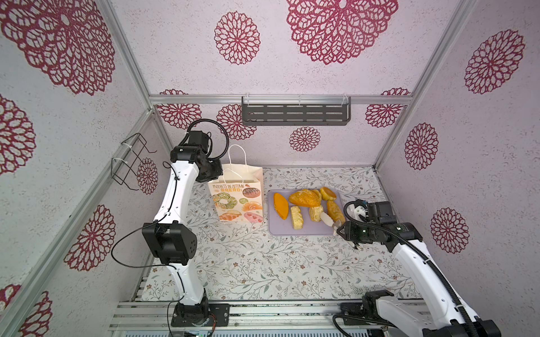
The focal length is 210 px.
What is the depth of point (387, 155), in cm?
118.0
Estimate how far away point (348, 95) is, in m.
0.94
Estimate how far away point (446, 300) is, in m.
0.42
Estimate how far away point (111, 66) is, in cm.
74.4
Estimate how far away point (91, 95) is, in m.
0.66
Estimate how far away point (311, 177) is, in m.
1.19
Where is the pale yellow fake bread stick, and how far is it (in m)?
(297, 217), 0.958 m
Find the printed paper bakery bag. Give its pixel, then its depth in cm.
(238, 197), 87.2 cm
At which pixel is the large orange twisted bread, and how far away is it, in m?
(306, 197), 0.975 m
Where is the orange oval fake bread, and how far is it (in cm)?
(281, 205), 101.8 cm
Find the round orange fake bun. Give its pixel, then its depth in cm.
(327, 195), 103.9 cm
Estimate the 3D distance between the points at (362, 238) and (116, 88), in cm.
101.8
